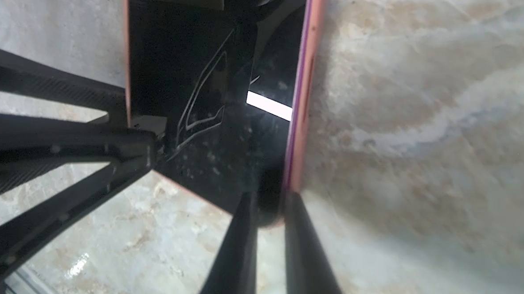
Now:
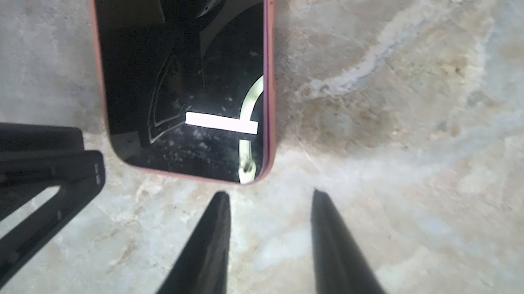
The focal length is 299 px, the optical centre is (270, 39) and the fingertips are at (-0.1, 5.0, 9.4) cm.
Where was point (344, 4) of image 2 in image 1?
[415, 43]
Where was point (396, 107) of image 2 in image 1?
[467, 196]
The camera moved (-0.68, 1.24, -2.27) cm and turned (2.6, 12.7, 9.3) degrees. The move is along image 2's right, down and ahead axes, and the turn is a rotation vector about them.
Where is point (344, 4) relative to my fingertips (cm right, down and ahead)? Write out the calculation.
Same point in image 1: (415, 43)
Lens distortion: small
With the camera's turn undone = (415, 43) rotated by (-2.6, -12.7, -9.3) degrees = (340, 39)
Disparity in y = 39 - 4 = 35 px
Pixels from centre = 39 - 39 = 0 px
Depth = (focal length * move down - pixels from centre * move ahead) / disparity = (299 * 1.24 - 0 * (-2.27)) / 35 = (370.76 - 0) / 35 = 370.76 / 35 = 10.6 cm
Right of the camera = (x - centre x) * depth / focal length = (344 - 270) * 10.6 / 299 = 2.6 cm
Down from the camera = (y - centre y) * depth / focal length = (4 - 39) * 10.6 / 299 = -1.2 cm
Offset = (right, down, depth) - fingertips = (2.6, -1.2, 10.6) - (-0.1, 5.0, 9.4) = (2.7, -6.2, 1.2) cm
Between the fingers? no
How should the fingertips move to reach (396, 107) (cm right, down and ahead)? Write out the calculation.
Same point in image 1: (467, 196)
Lens distortion: small
With the camera's turn undone = (467, 196) rotated by (-2.6, -12.7, -9.3) degrees = (407, 168)
Disparity in y = 168 - 107 = 61 px
Pixels from centre = 168 - 39 = 129 px
Depth = (focal length * move down - pixels from centre * move ahead) / disparity = (299 * 1.24 - 129 * (-2.27)) / 61 = (370.76 - (-292.83)) / 61 = 663.59 / 61 = 10.9 cm
Right of the camera = (x - centre x) * depth / focal length = (396 - 270) * 10.9 / 299 = 4.6 cm
Down from the camera = (y - centre y) * depth / focal length = (107 - 39) * 10.9 / 299 = 2.5 cm
Offset = (right, down, depth) - fingertips = (4.6, 2.5, 10.9) - (-0.1, 5.0, 9.4) = (4.7, -2.5, 1.5) cm
Between the fingers? no
